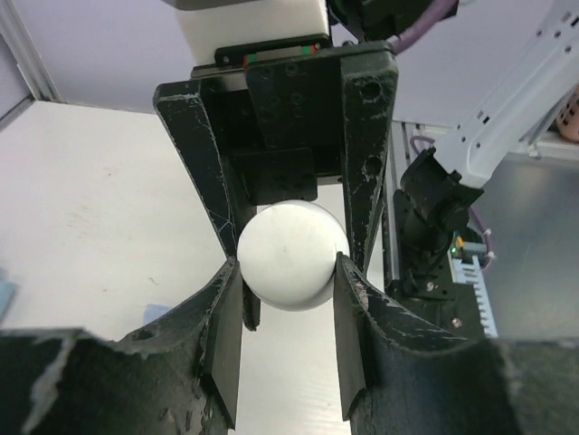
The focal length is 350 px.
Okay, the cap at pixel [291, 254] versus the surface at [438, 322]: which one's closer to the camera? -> The cap at pixel [291, 254].
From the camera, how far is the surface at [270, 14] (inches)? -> 5.4 in.
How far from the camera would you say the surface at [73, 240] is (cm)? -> 49.9 cm.
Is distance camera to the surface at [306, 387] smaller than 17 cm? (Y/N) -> N.
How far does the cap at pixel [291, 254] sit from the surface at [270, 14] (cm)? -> 9.4 cm.
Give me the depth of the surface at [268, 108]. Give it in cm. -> 15.6 cm.
